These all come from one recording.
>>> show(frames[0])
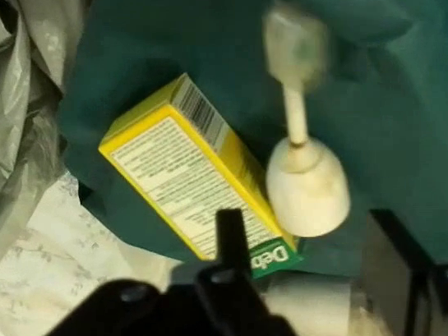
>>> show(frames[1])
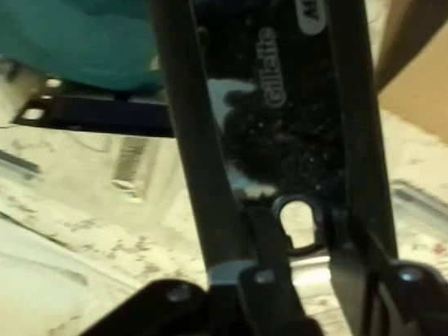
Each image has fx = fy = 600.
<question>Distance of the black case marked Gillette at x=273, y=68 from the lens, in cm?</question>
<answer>16.0</answer>
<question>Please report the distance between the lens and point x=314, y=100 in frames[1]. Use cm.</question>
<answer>16.2</answer>
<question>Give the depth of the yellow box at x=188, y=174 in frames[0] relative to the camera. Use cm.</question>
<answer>27.5</answer>
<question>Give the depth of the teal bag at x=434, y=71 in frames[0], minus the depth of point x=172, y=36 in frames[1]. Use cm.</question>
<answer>4.2</answer>
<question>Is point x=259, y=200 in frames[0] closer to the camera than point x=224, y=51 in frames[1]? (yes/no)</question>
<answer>No.</answer>
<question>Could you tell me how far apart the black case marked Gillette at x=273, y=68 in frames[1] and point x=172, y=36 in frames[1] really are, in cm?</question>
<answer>2.8</answer>
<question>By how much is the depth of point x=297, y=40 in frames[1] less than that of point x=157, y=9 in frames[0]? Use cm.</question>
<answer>9.3</answer>
